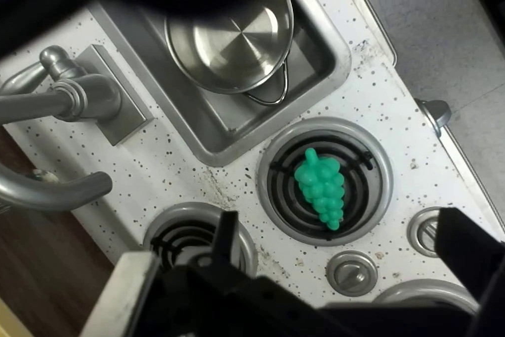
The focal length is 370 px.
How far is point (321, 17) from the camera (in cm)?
33.7
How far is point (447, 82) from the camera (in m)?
0.884
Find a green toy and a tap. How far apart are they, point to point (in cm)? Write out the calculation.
Green toy: at (322, 187), depth ≈ 33.1 cm
Tap: at (99, 99), depth ≈ 34.3 cm
Offset across the image ≈ 22.4 cm
Depth offset = 34.3 - 33.1 = 1.2 cm
Total distance = √(offset across the image² + depth offset²) = √(22.4² + 1.2²) = 22.4 cm
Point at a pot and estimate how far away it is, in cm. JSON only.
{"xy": [228, 48], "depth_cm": 38.1}
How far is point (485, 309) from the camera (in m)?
0.083
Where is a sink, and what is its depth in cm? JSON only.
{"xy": [276, 118], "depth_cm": 37.3}
